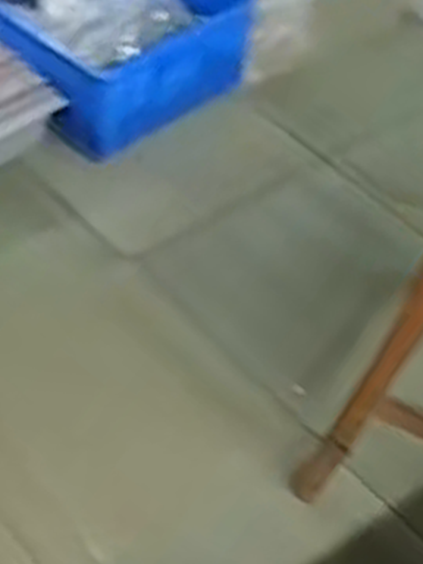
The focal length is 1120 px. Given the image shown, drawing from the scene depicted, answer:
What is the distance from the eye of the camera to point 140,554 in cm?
134.2

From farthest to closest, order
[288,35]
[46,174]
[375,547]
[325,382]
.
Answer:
[288,35]
[46,174]
[325,382]
[375,547]

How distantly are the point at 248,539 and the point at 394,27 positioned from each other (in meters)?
0.984

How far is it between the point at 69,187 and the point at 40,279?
291 millimetres

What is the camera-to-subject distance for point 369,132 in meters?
1.795

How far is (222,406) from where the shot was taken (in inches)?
55.42

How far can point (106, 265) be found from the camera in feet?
4.726

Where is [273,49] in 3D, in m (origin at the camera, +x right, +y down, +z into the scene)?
(0.098, -0.372, 1.838)

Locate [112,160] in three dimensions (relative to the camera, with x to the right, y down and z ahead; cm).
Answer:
(-15.1, -18.3, 170.2)

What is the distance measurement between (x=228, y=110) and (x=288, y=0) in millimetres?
208

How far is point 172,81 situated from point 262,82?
0.658ft

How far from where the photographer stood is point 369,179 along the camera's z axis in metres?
1.757

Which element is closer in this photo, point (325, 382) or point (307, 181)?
point (325, 382)

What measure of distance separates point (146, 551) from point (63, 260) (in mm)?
382

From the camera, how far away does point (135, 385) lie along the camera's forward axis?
141.1cm

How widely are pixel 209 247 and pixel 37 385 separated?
406mm

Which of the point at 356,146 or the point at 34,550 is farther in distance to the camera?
the point at 356,146

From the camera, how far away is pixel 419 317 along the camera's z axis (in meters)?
1.158

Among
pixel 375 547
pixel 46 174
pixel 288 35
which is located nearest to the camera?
pixel 375 547

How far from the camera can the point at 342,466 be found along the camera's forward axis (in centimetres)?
134.2

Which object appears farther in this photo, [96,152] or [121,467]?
[96,152]

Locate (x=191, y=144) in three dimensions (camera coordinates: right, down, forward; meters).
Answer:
(-0.032, -0.209, 1.728)

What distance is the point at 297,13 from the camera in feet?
5.988
